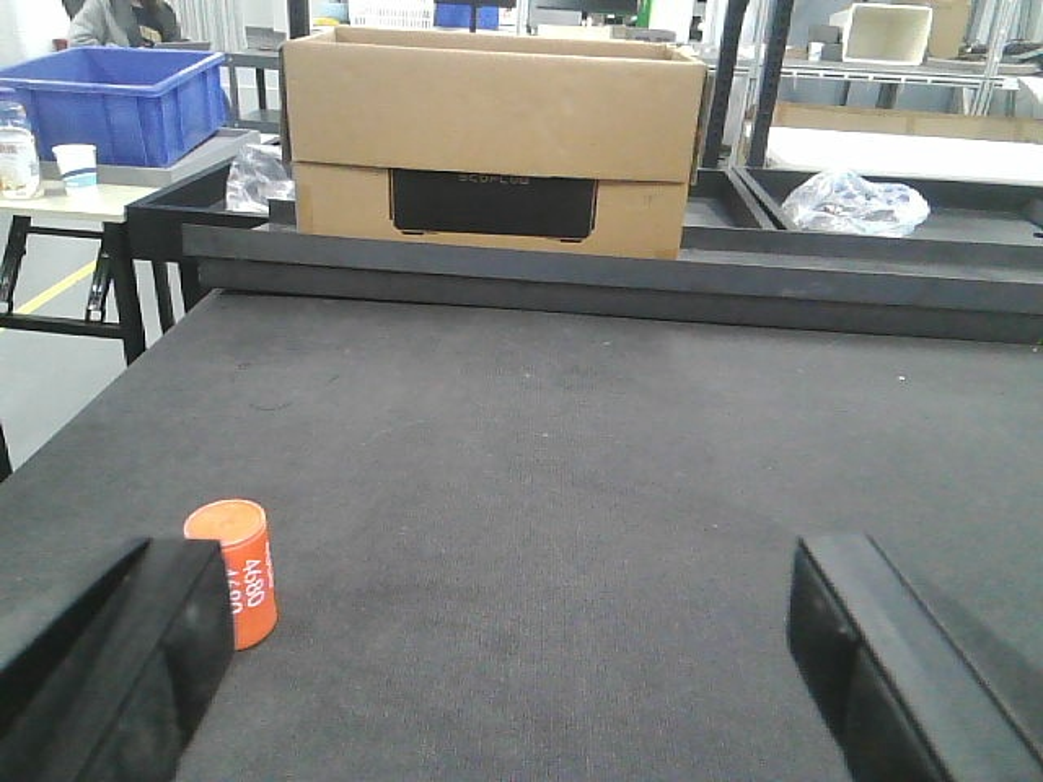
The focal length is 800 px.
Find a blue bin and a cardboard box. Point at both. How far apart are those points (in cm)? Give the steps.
Blue bin: pixel (118, 103), depth: about 153.7 cm
Cardboard box: pixel (489, 144), depth: about 91.4 cm
Difference in the image plane: about 75.4 cm
Depth difference = 153.7 - 91.4 = 62.3 cm
Straight-line distance = sqrt(difference in the image plane^2 + depth difference^2) = sqrt(75.4^2 + 62.3^2) = 97.8 cm
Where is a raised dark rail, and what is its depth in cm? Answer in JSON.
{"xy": [618, 285], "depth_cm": 92.8}
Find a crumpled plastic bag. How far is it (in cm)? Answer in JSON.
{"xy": [853, 204], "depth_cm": 118.5}
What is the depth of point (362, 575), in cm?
52.7
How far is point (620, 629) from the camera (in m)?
0.49
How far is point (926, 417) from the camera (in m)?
0.75
